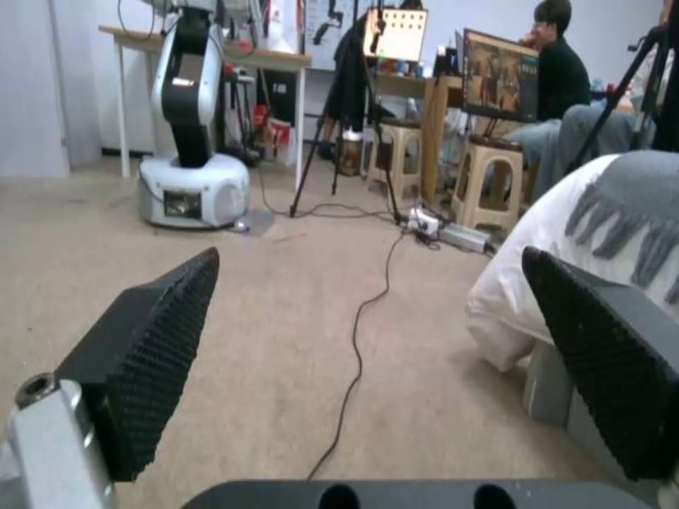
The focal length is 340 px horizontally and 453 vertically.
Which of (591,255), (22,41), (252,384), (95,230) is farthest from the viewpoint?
(22,41)

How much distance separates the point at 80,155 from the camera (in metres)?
2.481

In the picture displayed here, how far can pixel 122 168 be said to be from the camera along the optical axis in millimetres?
2383

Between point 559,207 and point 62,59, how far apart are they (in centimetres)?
289.5

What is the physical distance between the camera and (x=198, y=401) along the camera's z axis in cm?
81.2

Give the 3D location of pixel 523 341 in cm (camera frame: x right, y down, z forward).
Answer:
(49.5, 17.8, 93.1)

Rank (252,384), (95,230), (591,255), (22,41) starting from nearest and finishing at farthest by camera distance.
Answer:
(591,255)
(252,384)
(95,230)
(22,41)

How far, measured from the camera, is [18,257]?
1.295m

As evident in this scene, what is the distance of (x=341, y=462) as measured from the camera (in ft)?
2.404

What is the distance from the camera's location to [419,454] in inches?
30.38

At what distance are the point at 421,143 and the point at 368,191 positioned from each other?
0.563 m

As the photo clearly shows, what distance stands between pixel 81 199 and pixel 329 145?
87.94 inches

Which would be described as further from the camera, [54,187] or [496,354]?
[54,187]

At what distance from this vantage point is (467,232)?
200.6cm

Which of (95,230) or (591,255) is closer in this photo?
(591,255)

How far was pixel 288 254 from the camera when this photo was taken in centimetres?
158.9

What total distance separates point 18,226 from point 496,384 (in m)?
1.991

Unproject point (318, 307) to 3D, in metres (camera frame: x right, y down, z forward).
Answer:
(-0.080, 0.146, 1.240)

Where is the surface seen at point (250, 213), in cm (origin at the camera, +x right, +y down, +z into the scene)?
(-52.2, -17.3, 199.5)

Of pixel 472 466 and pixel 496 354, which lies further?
pixel 496 354

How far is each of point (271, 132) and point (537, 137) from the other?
2.290 meters

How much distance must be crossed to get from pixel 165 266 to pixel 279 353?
2.188ft

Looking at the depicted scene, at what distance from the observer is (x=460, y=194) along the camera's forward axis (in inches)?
89.64
